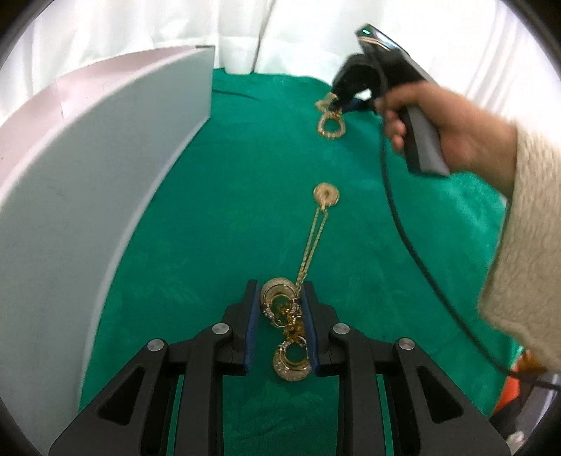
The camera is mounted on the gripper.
Operator: What's the camera's distance to the surface at (213,146)? Roughly is fine.
Robot: 0.19m
Operator: Point to a green cloth.
Robot: (227,210)
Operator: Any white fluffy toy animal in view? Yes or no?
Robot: no
